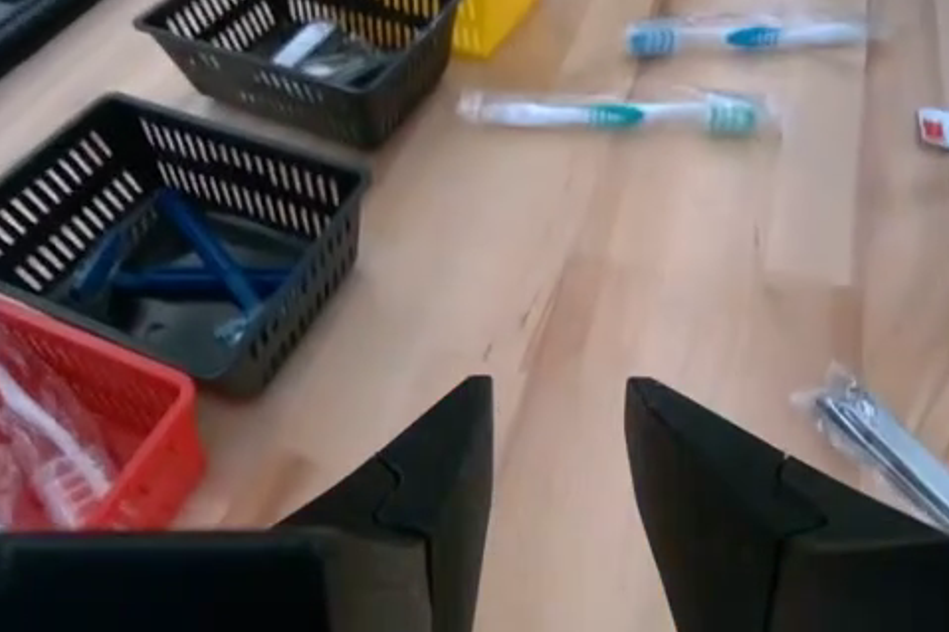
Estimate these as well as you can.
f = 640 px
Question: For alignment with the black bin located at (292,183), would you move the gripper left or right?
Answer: left

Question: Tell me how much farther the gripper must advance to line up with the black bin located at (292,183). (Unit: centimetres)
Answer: 20.2 cm

